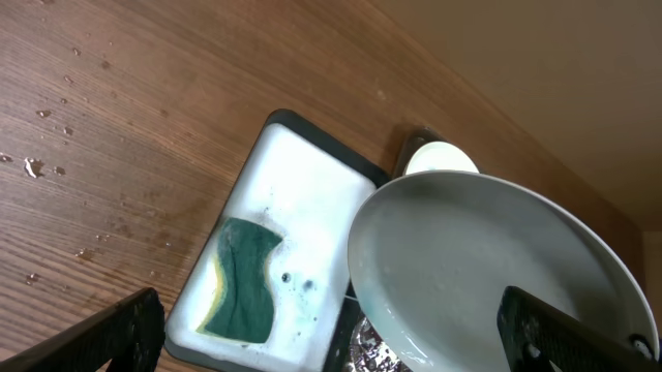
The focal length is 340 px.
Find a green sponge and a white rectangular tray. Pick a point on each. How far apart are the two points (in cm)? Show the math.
Green sponge: pixel (242, 279), depth ≈ 34.8 cm
White rectangular tray: pixel (301, 196), depth ≈ 40.5 cm
Gap in the image plane ≈ 10.1 cm
Depth gap = 40.5 - 34.8 = 5.7 cm
Total distance = √(gap in the image plane² + depth gap²) = √(10.1² + 5.7²) = 11.6 cm
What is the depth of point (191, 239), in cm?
34.2
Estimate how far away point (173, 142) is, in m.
0.35
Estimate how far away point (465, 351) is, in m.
0.26
